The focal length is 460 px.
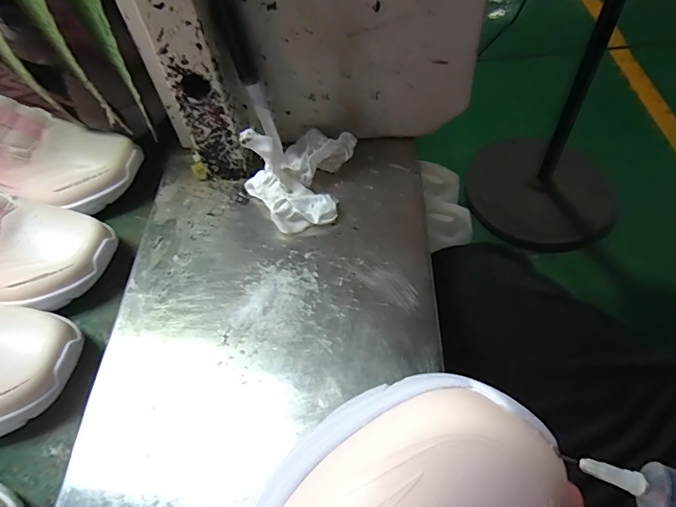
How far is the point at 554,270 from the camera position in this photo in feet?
3.986

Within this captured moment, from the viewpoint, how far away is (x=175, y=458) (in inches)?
11.13

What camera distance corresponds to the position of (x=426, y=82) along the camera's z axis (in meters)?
0.384

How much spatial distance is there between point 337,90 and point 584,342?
0.930 ft

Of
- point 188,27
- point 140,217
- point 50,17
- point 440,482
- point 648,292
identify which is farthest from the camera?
point 648,292

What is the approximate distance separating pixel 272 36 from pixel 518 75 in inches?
57.48

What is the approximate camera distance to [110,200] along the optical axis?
17.04 inches

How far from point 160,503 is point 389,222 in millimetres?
248

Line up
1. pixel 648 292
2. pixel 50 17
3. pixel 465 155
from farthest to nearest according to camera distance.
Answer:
pixel 465 155, pixel 648 292, pixel 50 17

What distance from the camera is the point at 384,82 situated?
0.384 m

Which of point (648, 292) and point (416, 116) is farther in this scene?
point (648, 292)

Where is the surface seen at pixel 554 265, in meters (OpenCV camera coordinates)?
(0.571, 0.032, 1.216)

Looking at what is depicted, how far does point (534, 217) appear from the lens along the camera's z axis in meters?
1.258

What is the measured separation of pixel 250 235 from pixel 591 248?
109.6 centimetres

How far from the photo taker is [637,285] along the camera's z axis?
115.4cm

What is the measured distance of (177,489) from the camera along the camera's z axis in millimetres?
272

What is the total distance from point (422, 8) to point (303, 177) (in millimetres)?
159

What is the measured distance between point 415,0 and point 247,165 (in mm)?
191

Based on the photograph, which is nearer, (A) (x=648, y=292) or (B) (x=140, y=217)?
(B) (x=140, y=217)

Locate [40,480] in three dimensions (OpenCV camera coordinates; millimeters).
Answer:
(-200, 153, 311)

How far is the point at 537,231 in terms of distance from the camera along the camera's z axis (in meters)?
1.243

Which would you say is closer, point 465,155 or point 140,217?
point 140,217

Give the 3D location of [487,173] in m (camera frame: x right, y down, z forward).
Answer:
(0.431, -0.231, 1.331)
